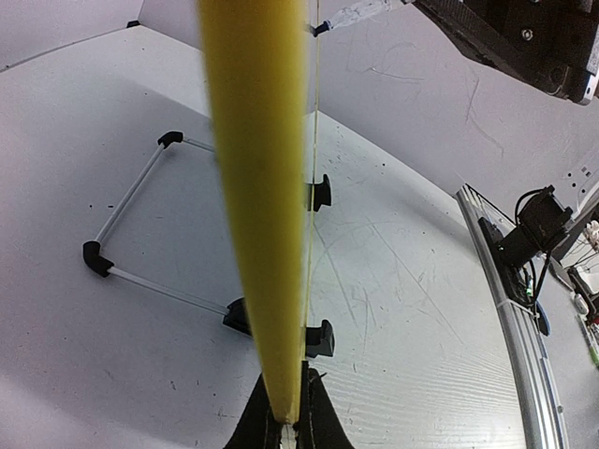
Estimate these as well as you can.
Which one is more distant from the lens: the spot at pixel [548, 171] or the spot at pixel [87, 41]?
the spot at pixel [548, 171]
Which one is more distant from the lens: the spot at pixel [114, 59] or the spot at pixel [50, 351]?
the spot at pixel [114, 59]
Which one is more distant from the lens: the spot at pixel [400, 169] or the spot at pixel [215, 398]?
the spot at pixel [400, 169]
Depth estimate for the spot at pixel [42, 181], please. Give it in mm. No need to be exact.
approximately 191mm
